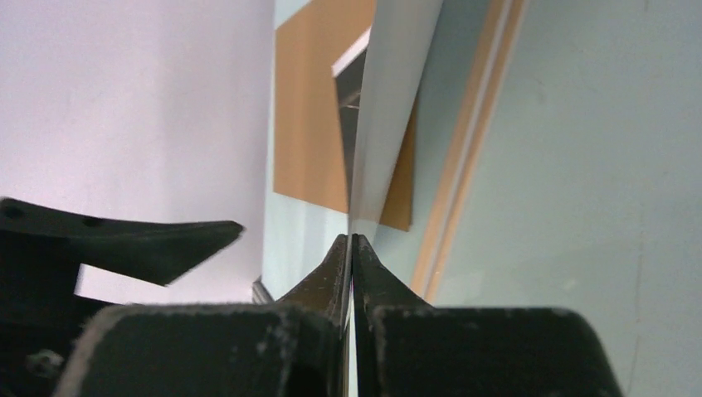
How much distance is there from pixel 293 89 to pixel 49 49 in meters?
0.389

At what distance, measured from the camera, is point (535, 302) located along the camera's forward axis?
24.6 centimetres

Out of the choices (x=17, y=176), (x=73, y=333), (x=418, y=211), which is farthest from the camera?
(x=17, y=176)

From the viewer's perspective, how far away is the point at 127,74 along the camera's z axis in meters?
0.629

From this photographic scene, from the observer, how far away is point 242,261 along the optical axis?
2.747 ft

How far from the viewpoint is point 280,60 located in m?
0.663

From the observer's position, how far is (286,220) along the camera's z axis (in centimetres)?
66.0

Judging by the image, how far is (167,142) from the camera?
69.0cm

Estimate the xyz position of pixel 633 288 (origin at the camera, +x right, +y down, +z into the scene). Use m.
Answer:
(0.158, 0.050, 0.196)

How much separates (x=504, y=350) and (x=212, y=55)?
30.49 inches

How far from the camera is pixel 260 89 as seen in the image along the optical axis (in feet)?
2.482

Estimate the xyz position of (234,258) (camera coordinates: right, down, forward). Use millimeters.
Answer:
(-270, 138, 825)

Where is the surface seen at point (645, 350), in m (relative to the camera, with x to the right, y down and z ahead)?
(0.161, 0.083, 0.192)

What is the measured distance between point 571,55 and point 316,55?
382 mm

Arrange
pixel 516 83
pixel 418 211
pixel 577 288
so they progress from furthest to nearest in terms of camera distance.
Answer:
1. pixel 418 211
2. pixel 516 83
3. pixel 577 288

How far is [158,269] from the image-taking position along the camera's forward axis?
9.01 inches

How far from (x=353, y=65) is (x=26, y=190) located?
1.938ft

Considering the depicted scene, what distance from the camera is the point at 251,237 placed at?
32.77 inches

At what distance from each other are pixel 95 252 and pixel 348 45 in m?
0.362

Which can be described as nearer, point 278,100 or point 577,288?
point 577,288

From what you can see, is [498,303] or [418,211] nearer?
[498,303]

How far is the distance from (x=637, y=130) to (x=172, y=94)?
70.9 centimetres

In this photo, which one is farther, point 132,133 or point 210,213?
point 210,213
